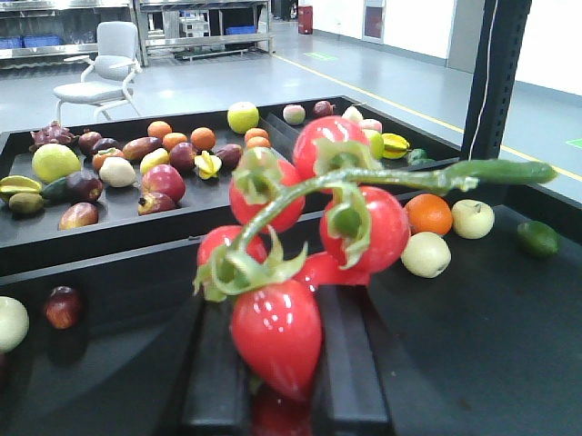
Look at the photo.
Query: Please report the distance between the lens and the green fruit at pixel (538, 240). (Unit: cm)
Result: 85.4 cm
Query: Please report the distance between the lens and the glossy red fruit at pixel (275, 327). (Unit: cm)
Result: 8.9 cm
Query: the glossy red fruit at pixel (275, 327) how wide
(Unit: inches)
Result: 0.7 in
